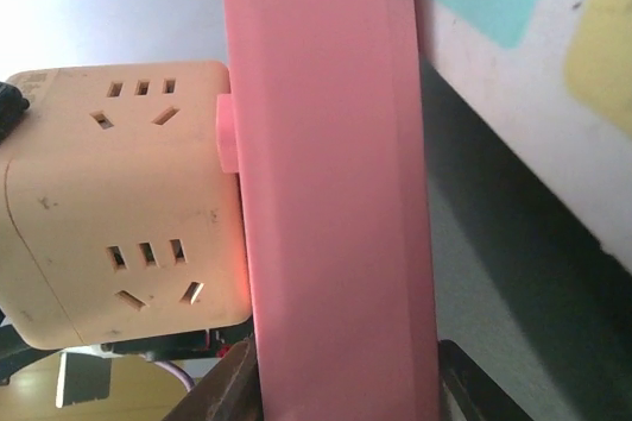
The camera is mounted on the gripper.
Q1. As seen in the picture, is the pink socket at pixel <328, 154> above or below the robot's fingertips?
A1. above

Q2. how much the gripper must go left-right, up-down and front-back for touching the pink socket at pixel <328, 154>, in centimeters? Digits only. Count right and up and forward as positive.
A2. [-0.4, 4.7, -0.4]

